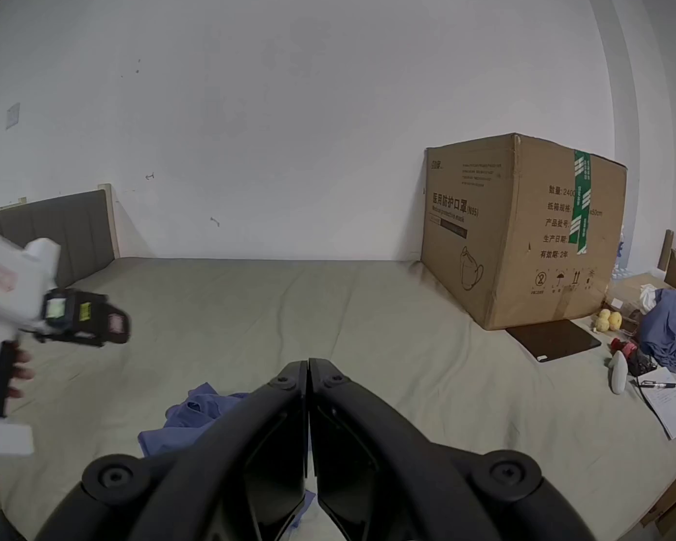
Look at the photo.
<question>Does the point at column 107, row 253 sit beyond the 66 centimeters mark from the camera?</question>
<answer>Yes</answer>
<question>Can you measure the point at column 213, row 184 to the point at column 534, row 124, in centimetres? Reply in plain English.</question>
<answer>About 155 centimeters, straight-line.</answer>
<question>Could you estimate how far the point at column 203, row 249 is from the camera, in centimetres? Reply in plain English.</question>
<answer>Its depth is about 115 centimeters.</answer>
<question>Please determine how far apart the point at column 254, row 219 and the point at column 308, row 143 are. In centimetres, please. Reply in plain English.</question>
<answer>Straight line: 39 centimeters.</answer>
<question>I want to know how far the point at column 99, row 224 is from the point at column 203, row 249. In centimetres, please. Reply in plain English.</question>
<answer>roughly 54 centimeters</answer>
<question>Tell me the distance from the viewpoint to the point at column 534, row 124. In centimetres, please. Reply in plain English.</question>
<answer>The depth is 102 centimeters.</answer>
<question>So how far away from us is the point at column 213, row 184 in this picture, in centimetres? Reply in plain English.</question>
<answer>Somewhere near 105 centimeters.</answer>
